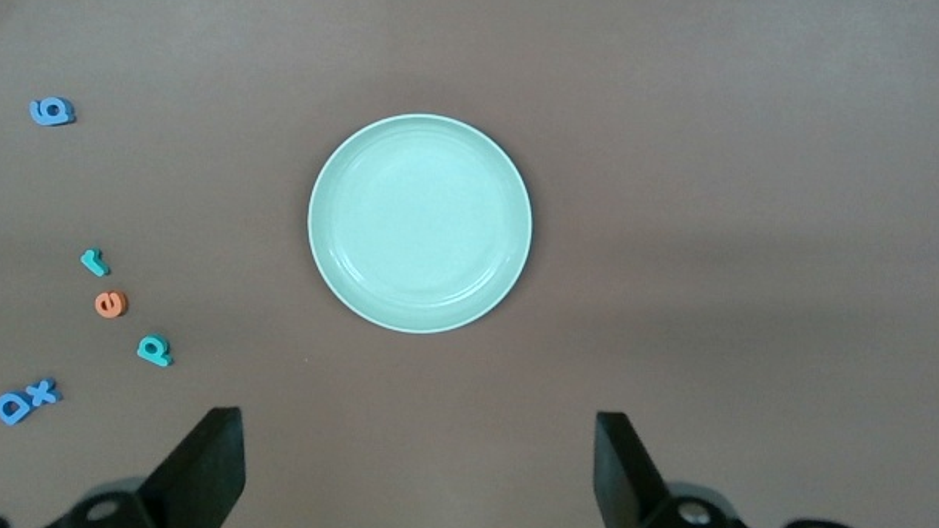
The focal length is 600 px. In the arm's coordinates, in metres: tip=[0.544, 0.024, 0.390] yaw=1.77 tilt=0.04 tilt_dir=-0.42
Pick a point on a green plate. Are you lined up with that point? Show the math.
Green plate: pixel (420, 213)
Where the gripper would land: (458, 209)
Gap right in the image ≈ -0.033 m
Gap up in the image ≈ -0.003 m
Image right, in the arm's axes = (cos(yaw), sin(yaw)) = (cos(1.77), sin(1.77)) = (-0.198, 0.980)
Image up, in the arm's axes = (-sin(yaw), cos(yaw)) = (-0.980, -0.198)
Move = gap right × image right + gap up × image up = -0.033 × (-0.198, 0.980) + (-0.003) × (-0.980, -0.198) = (0.009, -0.032) m
Target = tip + move = (0.544, 0.024) + (0.009, -0.032) = (0.553, -0.008) m
Length of the move = √(0.009² + (-0.032)²) = 0.033 m
Lined up (within 0.02 m)? 0.033 ≥ 0.02, so no
